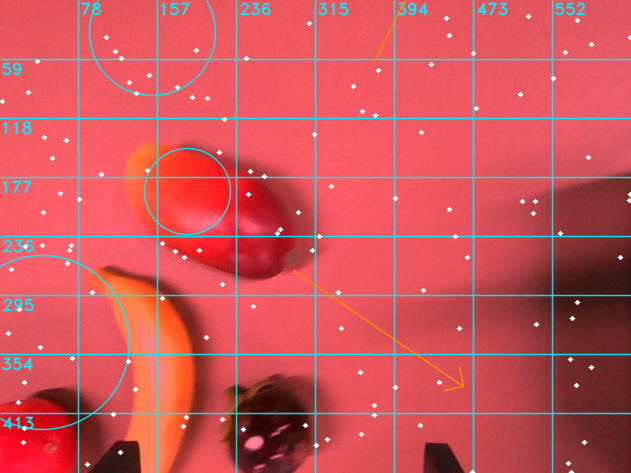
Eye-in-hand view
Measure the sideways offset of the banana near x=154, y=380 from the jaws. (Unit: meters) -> 0.098 left
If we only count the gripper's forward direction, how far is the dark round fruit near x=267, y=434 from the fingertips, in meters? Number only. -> 0.139
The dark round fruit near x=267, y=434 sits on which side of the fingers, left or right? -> left
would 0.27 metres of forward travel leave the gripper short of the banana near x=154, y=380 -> no
